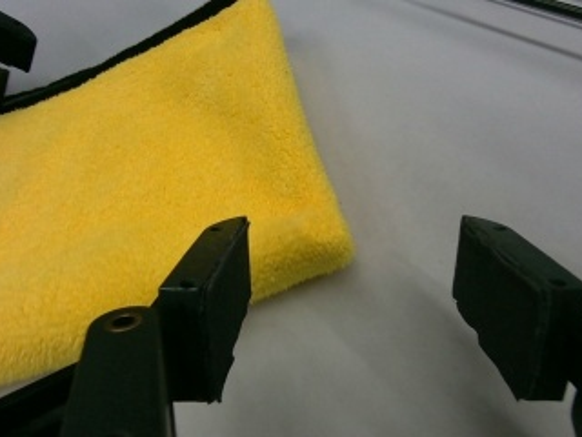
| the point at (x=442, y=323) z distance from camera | 12 centimetres |
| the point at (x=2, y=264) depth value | 15 centimetres |
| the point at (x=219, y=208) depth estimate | 14 centimetres |
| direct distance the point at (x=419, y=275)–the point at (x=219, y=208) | 7 centimetres |
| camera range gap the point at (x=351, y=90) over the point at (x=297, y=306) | 5 centimetres |
